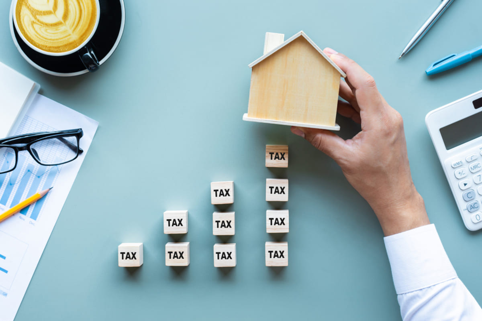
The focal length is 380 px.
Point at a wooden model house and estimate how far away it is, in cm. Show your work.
Position in the image: (294, 84)
Edges: (265, 37), (331, 129)
Size in pixels = √((331 − 265)² + (129 − 37)²) = 113 px
Actual size ≈ 10.7 cm
Distance = focal length × actual size / size in pixels = 380 × 10.7 / 113 = 36.0 cm
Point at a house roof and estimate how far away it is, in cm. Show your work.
Position in the image: (291, 40)
Edges: (250, 63), (346, 74)
Size in pixels = √((346 − 250)² + (74 − 63)²) = 97 px
Actual size ≈ 8.7 cm
Distance = focal length × actual size / size in pixels = 380 × 8.7 / 97 = 34.1 cm
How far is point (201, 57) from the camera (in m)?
0.414
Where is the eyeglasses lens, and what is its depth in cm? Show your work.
Position in the image: (55, 149)
Edges: (31, 152), (78, 147)
Size in pixels = √((78 − 31)² + (152 − 147)²) = 47 px
Actual size ≈ 5.1 cm
Distance = focal length × actual size / size in pixels = 380 × 5.1 / 47 = 41.2 cm
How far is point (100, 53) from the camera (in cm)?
40.1
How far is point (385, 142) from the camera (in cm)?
37.7
